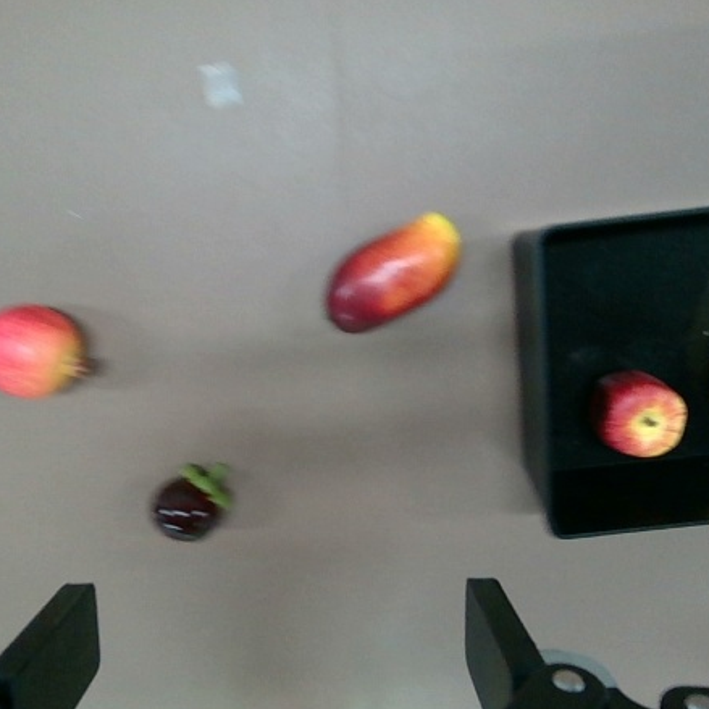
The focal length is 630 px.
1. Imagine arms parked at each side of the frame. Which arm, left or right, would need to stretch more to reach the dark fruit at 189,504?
Right
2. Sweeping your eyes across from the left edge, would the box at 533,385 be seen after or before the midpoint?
After
